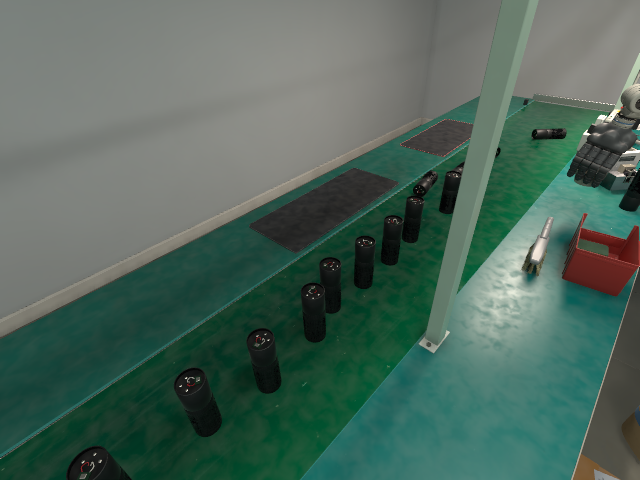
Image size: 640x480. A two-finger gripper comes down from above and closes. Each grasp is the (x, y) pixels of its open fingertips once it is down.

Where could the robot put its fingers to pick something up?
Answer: [[243, 353], [280, 343]]

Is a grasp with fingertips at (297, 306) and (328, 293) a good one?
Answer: Yes

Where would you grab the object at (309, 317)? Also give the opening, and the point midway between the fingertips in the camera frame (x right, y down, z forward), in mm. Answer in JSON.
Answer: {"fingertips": [[297, 301], [328, 298]], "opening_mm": 79, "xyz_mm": [-17, 152, 886]}

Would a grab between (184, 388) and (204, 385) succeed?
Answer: No

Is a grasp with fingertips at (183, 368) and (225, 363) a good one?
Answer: No

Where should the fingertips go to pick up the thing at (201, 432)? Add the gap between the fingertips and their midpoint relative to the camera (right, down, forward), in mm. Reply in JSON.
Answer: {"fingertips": [[173, 401], [213, 379]], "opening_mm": 81, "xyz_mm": [-250, 299, 697]}

